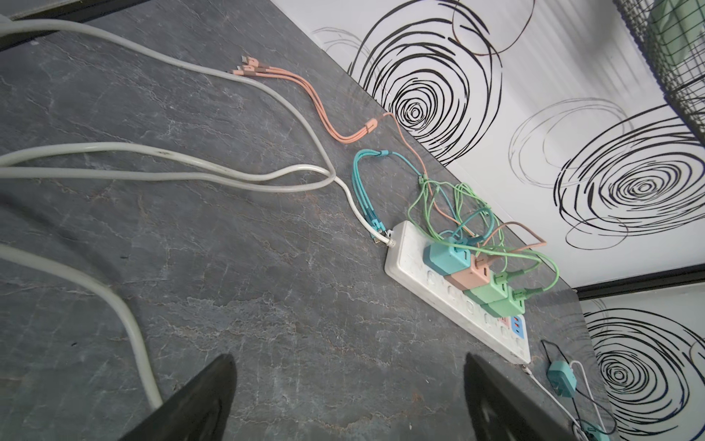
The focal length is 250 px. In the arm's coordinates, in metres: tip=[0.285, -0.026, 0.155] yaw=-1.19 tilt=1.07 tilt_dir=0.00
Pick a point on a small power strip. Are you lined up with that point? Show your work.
Small power strip: pixel (498, 333)
Going straight down, the gripper lands at: (243, 366)
Offset right in the image ≈ 0.360 m
Offset up in the image ≈ 0.037 m
Image right, in the arm's axes = (cos(yaw), sin(yaw)) = (cos(-1.19), sin(-1.19)) = (0.372, -0.928)
Image up, in the arm's axes = (-sin(yaw), cos(yaw)) = (0.928, 0.372)
Move = offset right * image right + offset up * image up = 0.360 * (0.372, -0.928) + 0.037 * (0.928, 0.372) = (0.168, -0.320) m
New position = tip + move = (0.285, -0.026) + (0.168, -0.320) = (0.453, -0.346) m
Distance to move = sqrt(0.168^2 + (-0.320)^2) = 0.361 m
Lined up (within 0.02 m)? 0.361 >= 0.02, so no
